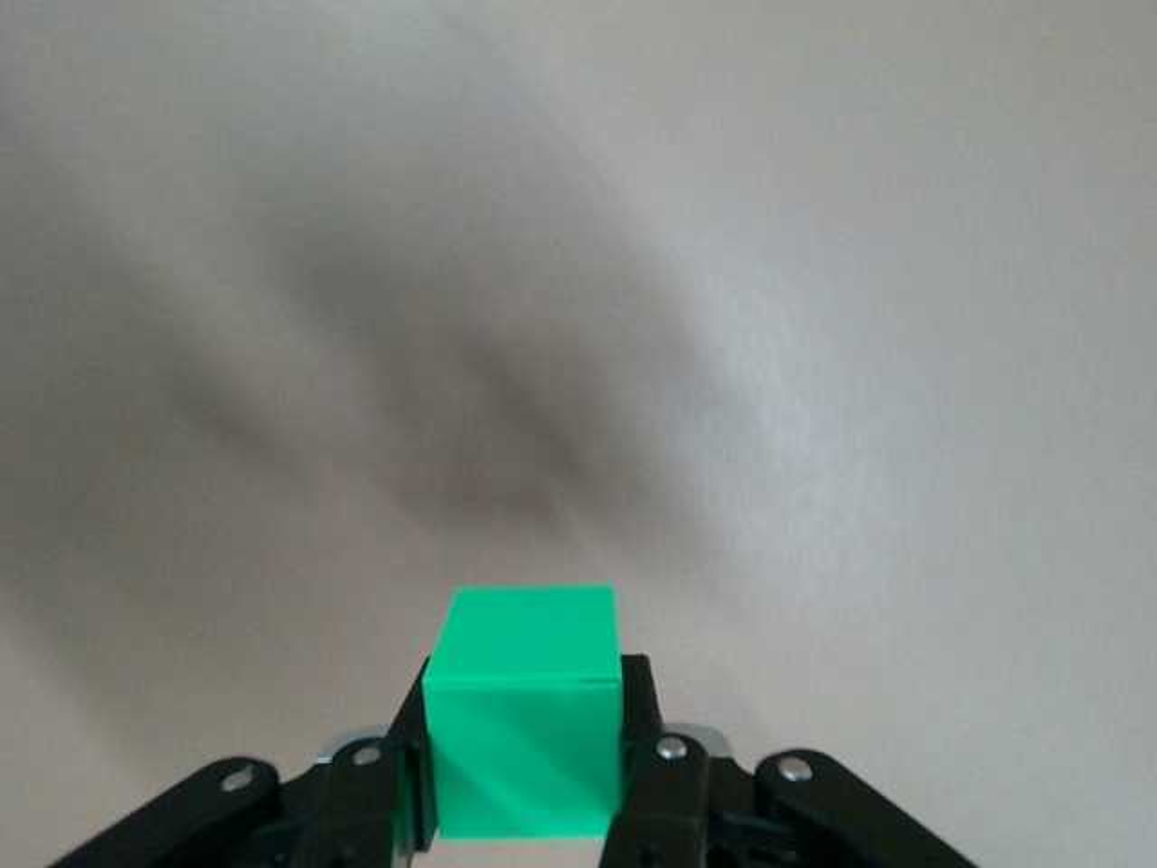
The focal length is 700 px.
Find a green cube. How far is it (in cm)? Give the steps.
Location: (526, 733)
Opposite edges: (425, 713), (622, 713)
Apparent size = 622 − 425 = 197 px
Real size ≈ 3.5 cm
Distance from the camera = focal length × real size / apparent size = 700 × 3.5 / 197 = 12.4 cm
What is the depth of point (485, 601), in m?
0.154
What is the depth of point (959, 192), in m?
0.218
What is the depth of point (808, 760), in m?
0.108
